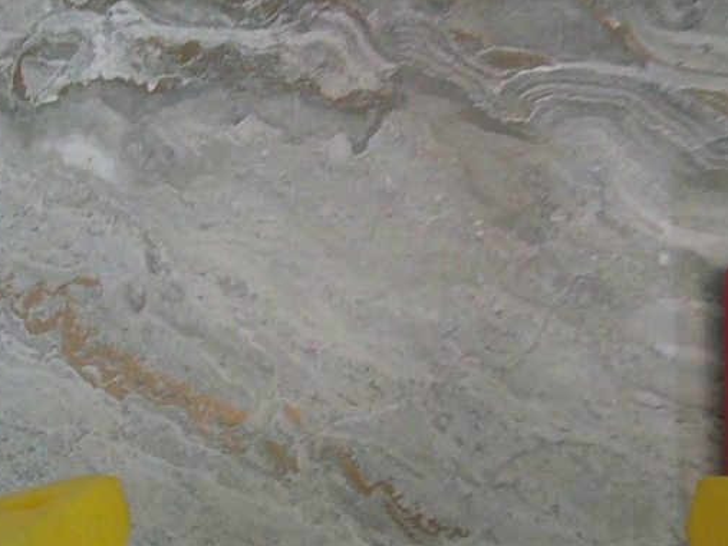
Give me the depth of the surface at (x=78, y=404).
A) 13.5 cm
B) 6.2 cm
A
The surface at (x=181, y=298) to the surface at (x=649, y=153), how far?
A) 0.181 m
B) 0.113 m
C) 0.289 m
B
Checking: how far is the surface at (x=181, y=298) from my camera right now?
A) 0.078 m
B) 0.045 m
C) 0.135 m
C
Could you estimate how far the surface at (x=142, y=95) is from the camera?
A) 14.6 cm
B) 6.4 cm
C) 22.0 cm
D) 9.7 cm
A
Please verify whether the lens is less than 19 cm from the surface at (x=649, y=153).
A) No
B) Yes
B
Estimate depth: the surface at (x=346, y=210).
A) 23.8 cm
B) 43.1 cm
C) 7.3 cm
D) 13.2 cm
D
